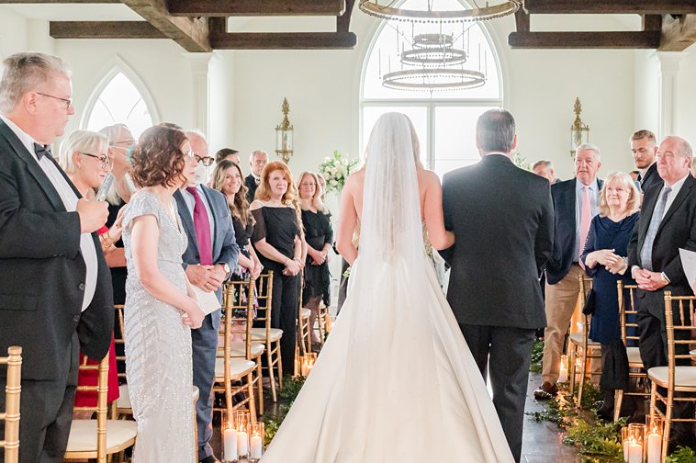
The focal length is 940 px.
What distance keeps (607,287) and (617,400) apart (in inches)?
33.6

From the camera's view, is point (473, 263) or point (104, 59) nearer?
point (473, 263)

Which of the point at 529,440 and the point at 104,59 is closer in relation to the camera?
the point at 529,440

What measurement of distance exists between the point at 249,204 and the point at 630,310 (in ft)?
10.3

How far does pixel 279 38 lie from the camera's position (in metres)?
12.8

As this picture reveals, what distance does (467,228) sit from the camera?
440 centimetres

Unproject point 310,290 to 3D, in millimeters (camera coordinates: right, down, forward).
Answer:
(-349, 576, 9172)

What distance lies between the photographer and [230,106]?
14705 mm

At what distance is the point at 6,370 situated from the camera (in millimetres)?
3263

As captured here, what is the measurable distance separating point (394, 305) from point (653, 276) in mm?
2376

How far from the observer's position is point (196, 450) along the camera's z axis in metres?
4.86

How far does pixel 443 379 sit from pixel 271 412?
3312mm

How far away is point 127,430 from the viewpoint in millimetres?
3995

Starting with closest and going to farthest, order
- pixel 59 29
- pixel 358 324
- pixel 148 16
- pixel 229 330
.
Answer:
pixel 358 324 < pixel 229 330 < pixel 148 16 < pixel 59 29

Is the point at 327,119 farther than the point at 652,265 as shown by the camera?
Yes

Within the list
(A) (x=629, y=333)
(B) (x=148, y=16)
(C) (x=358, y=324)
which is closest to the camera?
(C) (x=358, y=324)

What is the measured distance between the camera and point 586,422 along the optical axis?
643 cm

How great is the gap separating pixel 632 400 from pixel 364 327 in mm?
3572

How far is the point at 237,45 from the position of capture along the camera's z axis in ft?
42.6

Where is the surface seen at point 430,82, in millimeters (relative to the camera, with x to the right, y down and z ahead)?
(1019, -1825, 11592)

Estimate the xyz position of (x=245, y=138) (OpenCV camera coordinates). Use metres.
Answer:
(-1.54, -1.42, 14.74)

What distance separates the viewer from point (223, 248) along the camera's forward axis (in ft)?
17.8

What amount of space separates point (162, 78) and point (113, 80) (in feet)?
2.62
